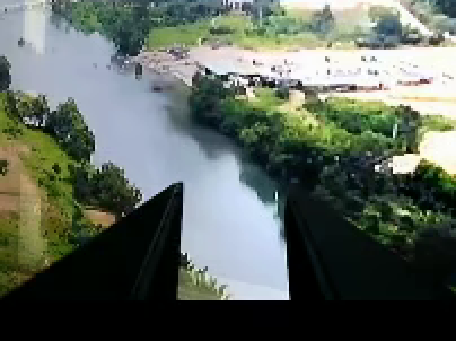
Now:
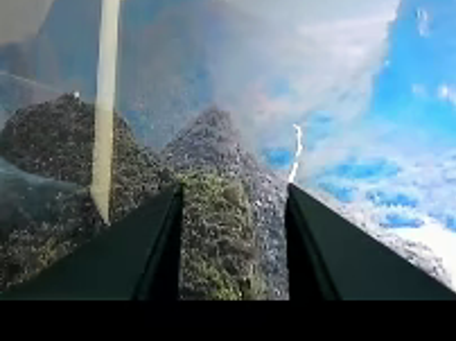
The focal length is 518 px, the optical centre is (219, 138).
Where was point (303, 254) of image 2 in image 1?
on the gripper
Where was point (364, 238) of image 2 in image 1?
on the gripper
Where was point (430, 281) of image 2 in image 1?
on the gripper
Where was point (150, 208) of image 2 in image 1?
on the gripper
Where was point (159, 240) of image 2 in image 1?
on the gripper
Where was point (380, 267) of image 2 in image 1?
on the gripper
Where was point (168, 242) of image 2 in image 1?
on the gripper
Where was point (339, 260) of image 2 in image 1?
on the gripper
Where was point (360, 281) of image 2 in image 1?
on the gripper
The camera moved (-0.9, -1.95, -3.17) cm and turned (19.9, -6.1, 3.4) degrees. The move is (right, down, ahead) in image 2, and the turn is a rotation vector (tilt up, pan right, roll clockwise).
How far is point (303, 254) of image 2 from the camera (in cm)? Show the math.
Match in image 1: it moves with the camera, so can't triangulate
Depth: about 14.0 cm
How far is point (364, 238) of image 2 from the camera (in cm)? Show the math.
Match in image 1: it moves with the camera, so can't triangulate
Depth: about 12.6 cm
